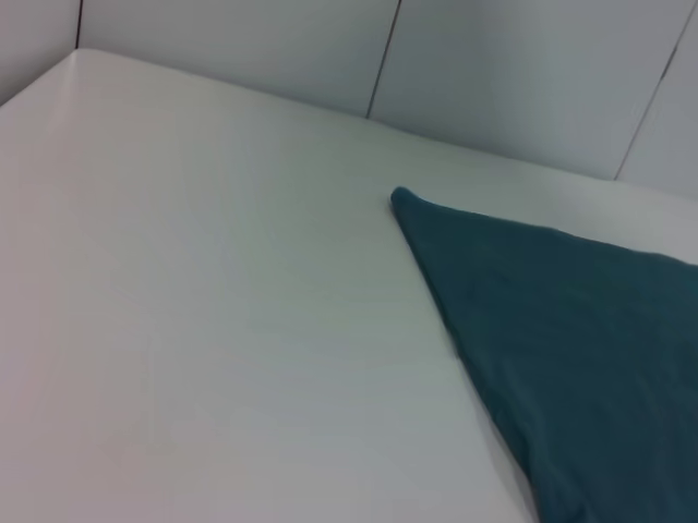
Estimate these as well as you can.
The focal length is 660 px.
Prompt: Relative to the camera, is the spot at (16, 493) farther off than the spot at (465, 278)?
Response: Nope.

Prompt: How far is the spot at (70, 479) from me, looking through this camera? A rough figure will do. Don't use digits.
Response: Twenty-five centimetres.

Prompt: Length of the straight line joining the spot at (557, 163) and the spot at (653, 77)? A rough figure will do. Don't use digits.
Response: Seventeen centimetres.

Prompt: How far does the spot at (104, 172) lie from the point of view of this shot? A rough figure will do. Don't use digits.
Response: Fifty-two centimetres.

